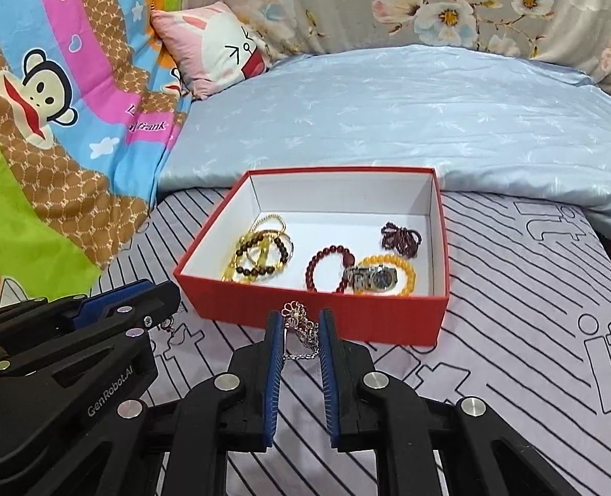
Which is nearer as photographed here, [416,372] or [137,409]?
[137,409]

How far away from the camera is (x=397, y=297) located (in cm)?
20.8

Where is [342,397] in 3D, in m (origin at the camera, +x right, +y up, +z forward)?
(0.010, -0.039, 0.076)

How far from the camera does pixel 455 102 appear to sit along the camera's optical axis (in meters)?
0.56

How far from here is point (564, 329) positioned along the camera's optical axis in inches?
8.37

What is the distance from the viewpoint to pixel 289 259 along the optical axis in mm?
347

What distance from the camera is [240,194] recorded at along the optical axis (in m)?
0.38

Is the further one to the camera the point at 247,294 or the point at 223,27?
the point at 223,27

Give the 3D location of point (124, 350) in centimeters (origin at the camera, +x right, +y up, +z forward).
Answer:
(-5.7, -3.3, 8.5)

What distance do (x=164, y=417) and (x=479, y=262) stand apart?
0.31m

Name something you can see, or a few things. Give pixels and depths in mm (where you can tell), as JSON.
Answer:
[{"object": "flower pendant", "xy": [295, 311]}, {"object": "watch", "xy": [372, 279], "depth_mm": 290}]

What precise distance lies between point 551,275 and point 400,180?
20.1 cm

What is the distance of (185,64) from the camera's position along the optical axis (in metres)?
0.80

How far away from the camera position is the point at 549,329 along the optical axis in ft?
0.71

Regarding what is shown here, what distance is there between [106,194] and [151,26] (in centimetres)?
65.5

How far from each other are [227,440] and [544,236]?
385mm

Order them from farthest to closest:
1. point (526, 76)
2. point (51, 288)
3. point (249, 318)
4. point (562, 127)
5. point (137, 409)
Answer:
point (526, 76), point (562, 127), point (51, 288), point (249, 318), point (137, 409)

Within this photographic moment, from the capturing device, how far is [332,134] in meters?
0.49
